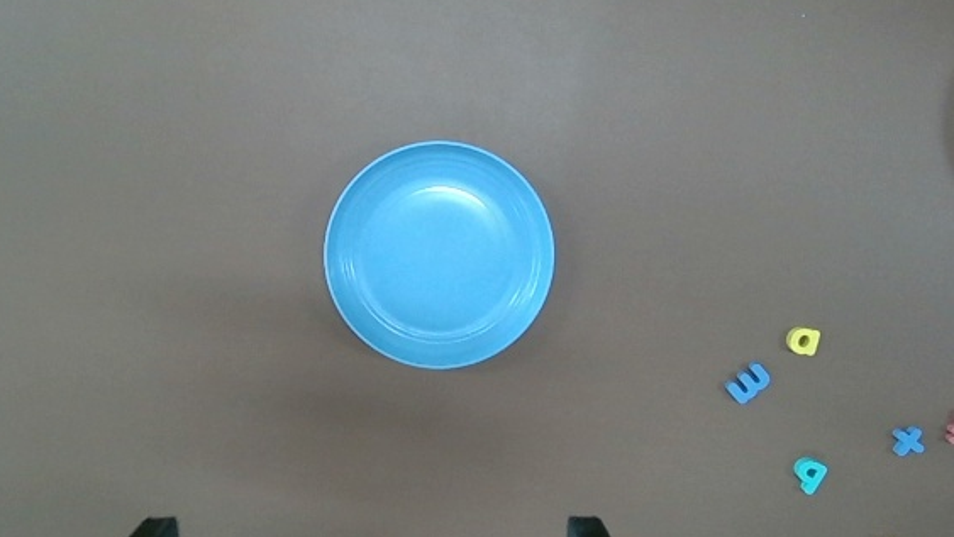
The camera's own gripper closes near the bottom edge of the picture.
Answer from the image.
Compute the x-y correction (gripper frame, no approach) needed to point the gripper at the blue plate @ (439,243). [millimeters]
It's 29mm to the right and 61mm up in the gripper's frame.

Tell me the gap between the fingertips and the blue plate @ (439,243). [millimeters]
Looks like 428mm.

